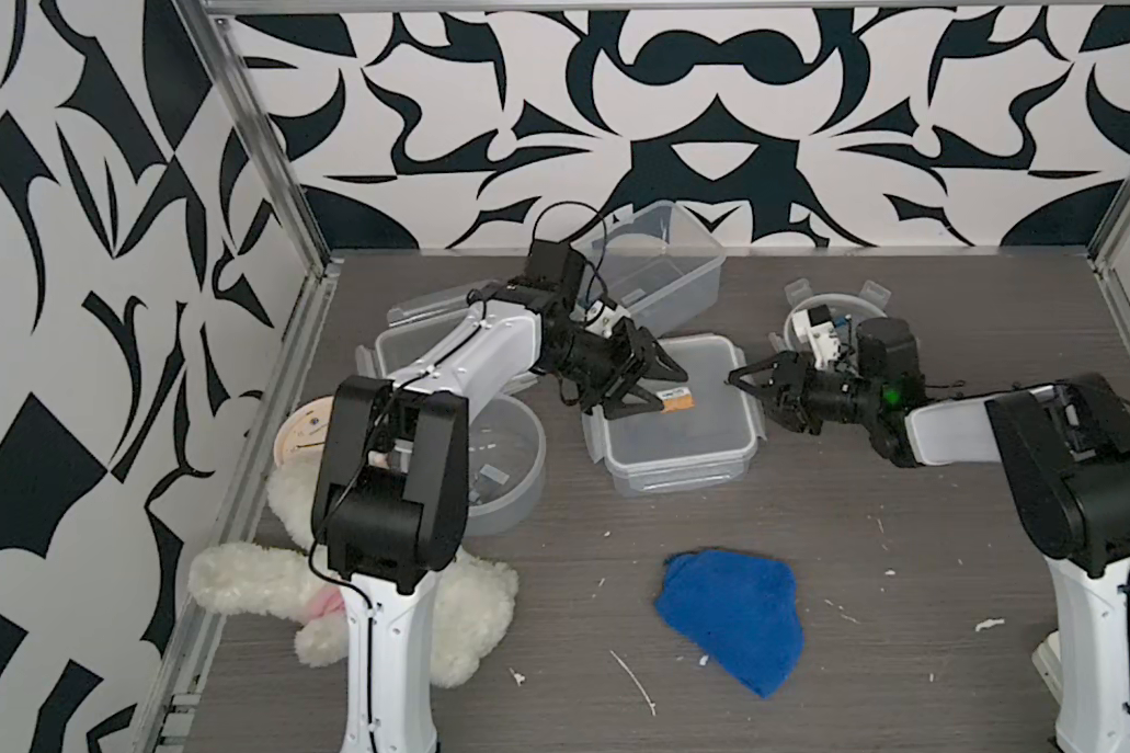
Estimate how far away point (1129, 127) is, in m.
1.112
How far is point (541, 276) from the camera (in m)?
0.843
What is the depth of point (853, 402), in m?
0.921
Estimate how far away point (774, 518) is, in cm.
96.6
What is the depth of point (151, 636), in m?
0.882
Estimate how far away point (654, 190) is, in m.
1.158
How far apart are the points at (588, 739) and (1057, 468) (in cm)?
52.0
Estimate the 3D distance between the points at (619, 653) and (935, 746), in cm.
32.4
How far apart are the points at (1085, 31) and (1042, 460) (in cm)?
66.0
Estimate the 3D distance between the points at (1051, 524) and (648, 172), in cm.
74.1
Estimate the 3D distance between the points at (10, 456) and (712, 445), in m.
0.643
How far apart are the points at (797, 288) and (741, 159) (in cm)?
19.6
